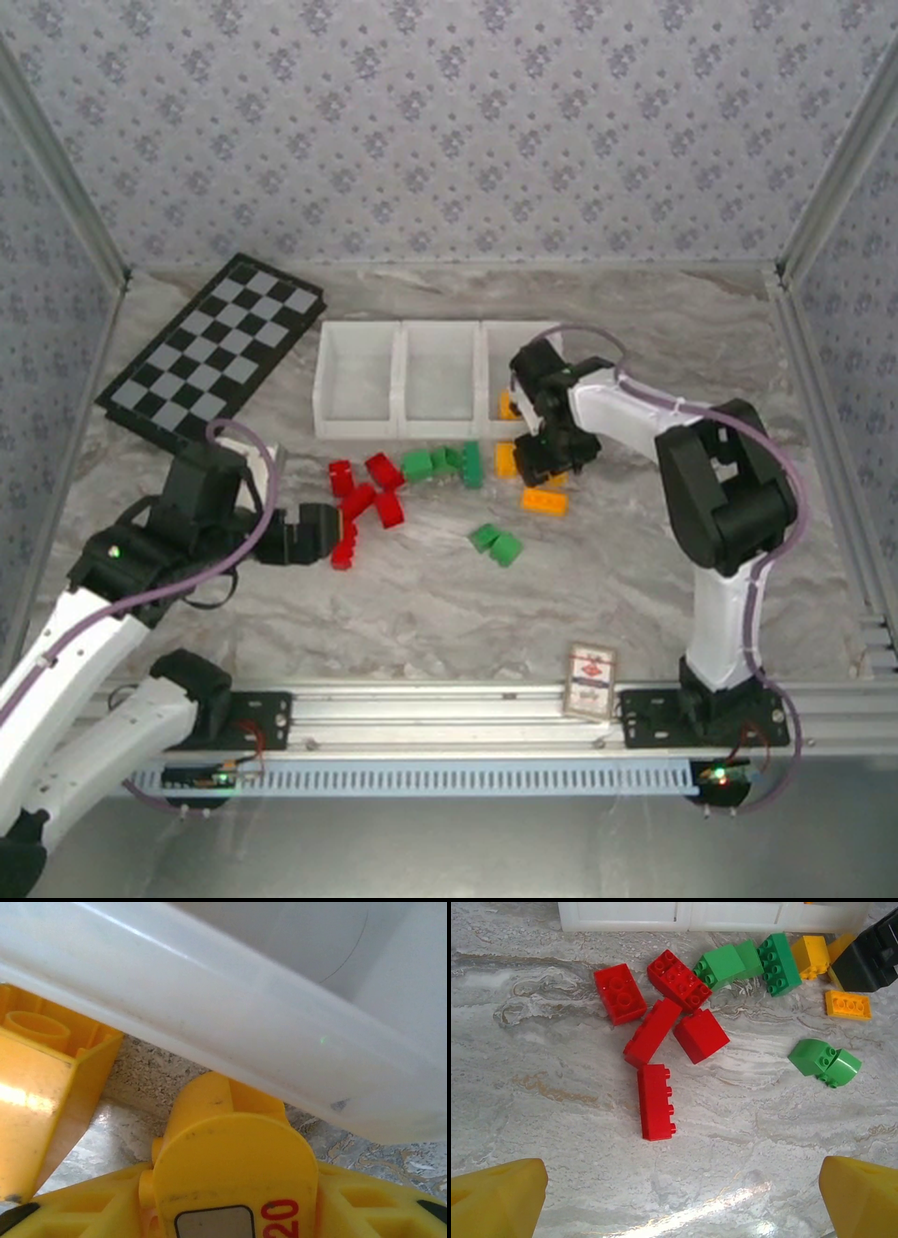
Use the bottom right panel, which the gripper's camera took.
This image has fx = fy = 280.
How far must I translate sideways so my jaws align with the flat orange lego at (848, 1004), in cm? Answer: right 21 cm
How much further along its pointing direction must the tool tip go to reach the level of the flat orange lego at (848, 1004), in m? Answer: around 0.28 m
